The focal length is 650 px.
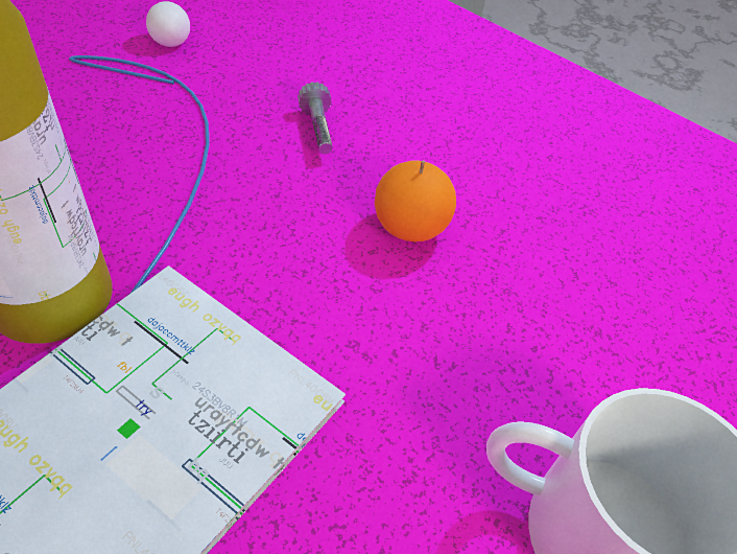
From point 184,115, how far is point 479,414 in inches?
14.09

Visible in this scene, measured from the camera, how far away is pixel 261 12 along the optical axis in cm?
68.2

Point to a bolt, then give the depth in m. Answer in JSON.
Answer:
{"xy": [315, 108], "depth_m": 0.551}

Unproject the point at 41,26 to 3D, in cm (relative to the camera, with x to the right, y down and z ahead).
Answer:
(-31.6, -24.2, 62.7)

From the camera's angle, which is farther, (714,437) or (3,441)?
(3,441)

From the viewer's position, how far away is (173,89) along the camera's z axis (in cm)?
58.2

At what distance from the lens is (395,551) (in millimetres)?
342

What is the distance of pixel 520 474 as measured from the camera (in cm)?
34.9

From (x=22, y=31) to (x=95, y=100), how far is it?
0.287 meters

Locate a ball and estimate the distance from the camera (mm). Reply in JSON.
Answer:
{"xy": [168, 24], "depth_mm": 595}

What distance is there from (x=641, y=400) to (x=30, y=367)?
341mm

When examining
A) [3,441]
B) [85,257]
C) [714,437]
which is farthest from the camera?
[85,257]

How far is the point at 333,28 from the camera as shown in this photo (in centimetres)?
67.4

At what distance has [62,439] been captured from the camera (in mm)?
355

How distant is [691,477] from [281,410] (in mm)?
228

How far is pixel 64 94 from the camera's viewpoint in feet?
1.847

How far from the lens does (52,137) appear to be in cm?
32.6

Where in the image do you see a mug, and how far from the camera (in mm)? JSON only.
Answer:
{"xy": [648, 491], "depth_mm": 372}

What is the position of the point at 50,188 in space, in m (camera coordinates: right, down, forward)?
(-0.164, -0.045, 0.334)
